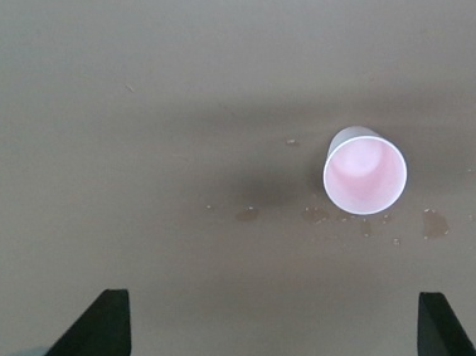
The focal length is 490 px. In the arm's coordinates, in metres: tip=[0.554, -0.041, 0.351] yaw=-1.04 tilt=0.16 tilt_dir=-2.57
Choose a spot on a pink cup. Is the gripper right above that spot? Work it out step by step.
Pink cup: pixel (367, 169)
Where the gripper would land: (294, 94)
Gap right in the image ≈ 0.076 m
Gap up in the image ≈ -0.082 m
Image right, in the arm's axes = (cos(yaw), sin(yaw)) = (cos(-1.04), sin(-1.04)) = (0.506, -0.862)
Image up, in the arm's axes = (-sin(yaw), cos(yaw)) = (0.862, 0.506)
Move = gap right × image right + gap up × image up = 0.076 × (0.506, -0.862) + (-0.082) × (0.862, 0.506) = (-0.032, -0.107) m
New position = tip + move = (0.554, -0.041) + (-0.032, -0.107) = (0.522, -0.148) m
Distance to move = √((-0.032)² + (-0.107)²) = 0.112 m
Lined up (within 0.02 m)? 0.112 ≥ 0.02, so no
